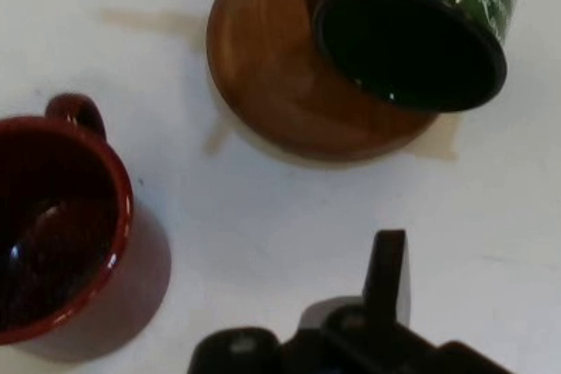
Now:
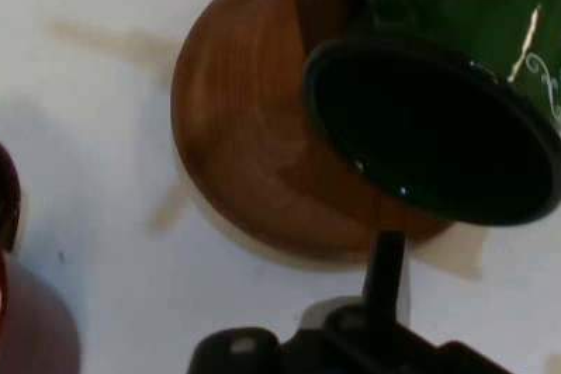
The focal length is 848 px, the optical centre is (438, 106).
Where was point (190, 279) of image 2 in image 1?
[242, 186]
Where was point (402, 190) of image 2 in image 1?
[391, 96]
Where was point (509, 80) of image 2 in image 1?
[457, 2]
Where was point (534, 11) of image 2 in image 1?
out of view
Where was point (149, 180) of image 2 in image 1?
[198, 120]
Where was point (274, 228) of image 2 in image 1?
[299, 141]
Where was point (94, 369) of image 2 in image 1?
[183, 256]
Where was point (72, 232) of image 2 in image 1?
[147, 164]
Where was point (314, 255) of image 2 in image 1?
[331, 157]
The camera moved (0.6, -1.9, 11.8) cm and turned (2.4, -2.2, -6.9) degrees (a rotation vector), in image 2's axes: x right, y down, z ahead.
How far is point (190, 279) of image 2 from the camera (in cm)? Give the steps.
Same point in image 1: (242, 186)
Lens distortion: small
With the camera's turn undone = (242, 186) rotated by (-2.4, 2.2, 6.9) degrees = (265, 199)
Disparity in y = 199 − 279 = -80 px
Pixels from centre = 199 − 106 = 93 px
Depth = (focal length × move down − pixels from centre × move ahead) ÷ disparity = (848 × (-1.9) − 93 × 11.8) ÷ (-80) = (-1611.2 − 1097.4) ÷ (-80) = -2708.6 ÷ (-80) = 33.9 cm
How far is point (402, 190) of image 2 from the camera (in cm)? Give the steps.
Same point in image 1: (391, 96)
Lens distortion: small
With the camera's turn undone = (391, 96) rotated by (-2.4, 2.2, 6.9) degrees = (423, 128)
Disparity in y = 128 − 190 = -62 px
Pixels from centre = 128 − 106 = 22 px
Depth = (focal length × move down − pixels from centre × move ahead) ÷ disparity = (848 × (-1.9) − 22 × 11.8) ÷ (-62) = (-1611.2 − 259.6) ÷ (-62) = -1870.8 ÷ (-62) = 30.2 cm
